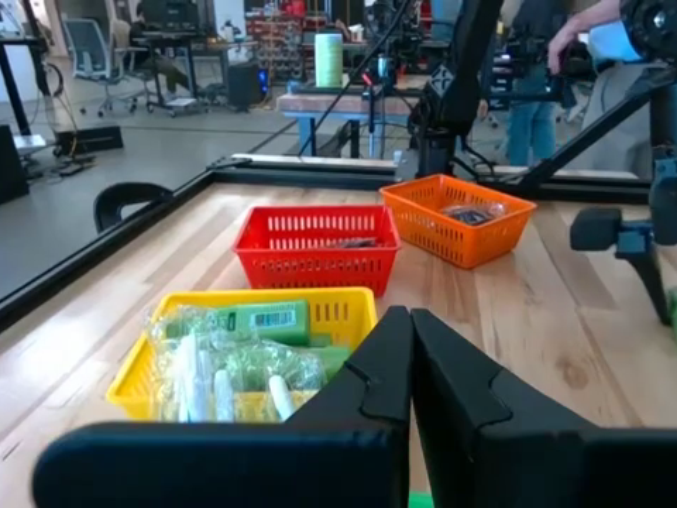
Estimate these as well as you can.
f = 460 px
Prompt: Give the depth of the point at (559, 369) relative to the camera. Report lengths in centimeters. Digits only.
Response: 35.1

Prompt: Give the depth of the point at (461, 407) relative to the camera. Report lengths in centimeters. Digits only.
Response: 6.3

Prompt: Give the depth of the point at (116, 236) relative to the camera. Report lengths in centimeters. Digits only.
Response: 57.6

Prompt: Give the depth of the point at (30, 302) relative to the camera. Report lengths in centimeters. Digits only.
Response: 45.0

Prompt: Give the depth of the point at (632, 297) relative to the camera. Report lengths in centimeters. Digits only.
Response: 44.2

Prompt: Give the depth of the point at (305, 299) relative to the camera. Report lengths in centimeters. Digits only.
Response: 33.9

